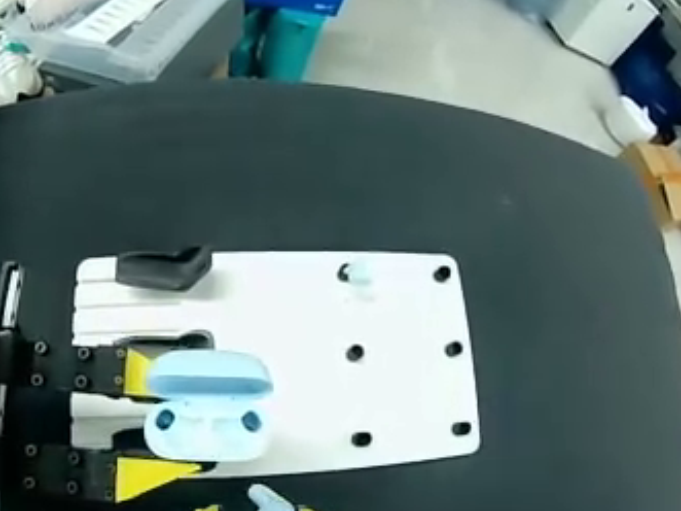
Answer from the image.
The picture puts the pale-blue earbud case at (x=208, y=402) at a depth of 15.2 centimeters.
The straight-line distance between the white stand board at (x=398, y=345) and the pale-blue earbud case at (x=208, y=402) is 18.8 centimeters.
The distance from the camera to the white stand board at (x=398, y=345) comes out to 31.5 centimeters.
Relative to point (x=97, y=474), point (x=406, y=242) is further back by 22.9 centimeters.
Comparing point (x=455, y=262) and point (x=451, y=427), the smaller distance from the camera belongs to point (x=451, y=427).
The depth of point (x=147, y=376) is 14.1 centimeters.
Point (x=190, y=318) lies at roughly 28.5 centimeters from the camera.
The range from the camera to point (x=52, y=182) is 31.2 centimeters.
